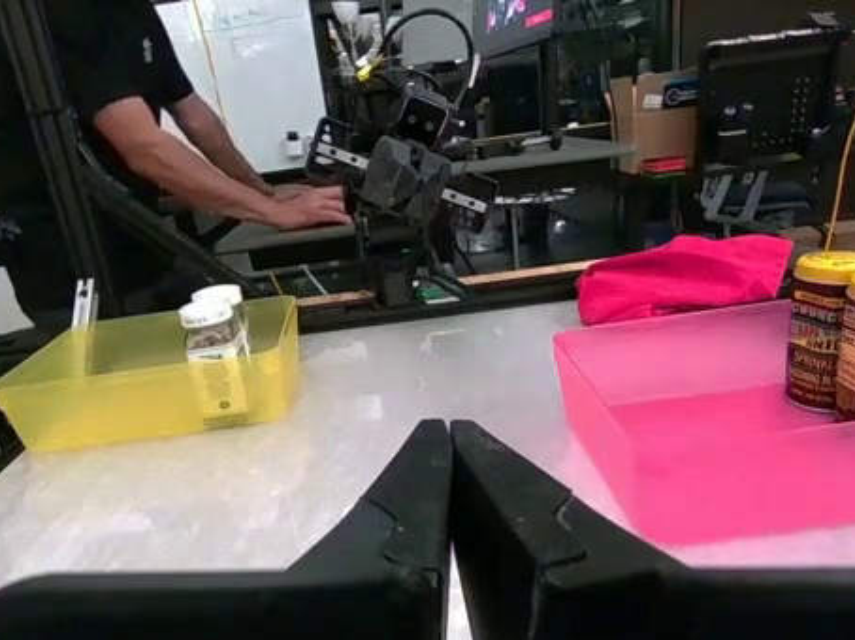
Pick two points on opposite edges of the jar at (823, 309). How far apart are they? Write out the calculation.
True size ≈ 11.1 cm
Edge pixels: (794, 402), (841, 253)
Apparent size = √((841 − 794)² + (402 − 253)²) = 156 px
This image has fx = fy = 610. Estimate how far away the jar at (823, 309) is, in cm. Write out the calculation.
Depth = focal length × true size / apparent size = 610 × 11.1 / 156 = 43.4 cm
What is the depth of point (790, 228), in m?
2.843
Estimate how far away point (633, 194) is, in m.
2.303
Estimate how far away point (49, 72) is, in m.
0.661
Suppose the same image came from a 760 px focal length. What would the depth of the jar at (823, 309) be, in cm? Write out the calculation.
Depth = focal length × true size / apparent size = 760 × 11.1 / 156 = 54.1 cm
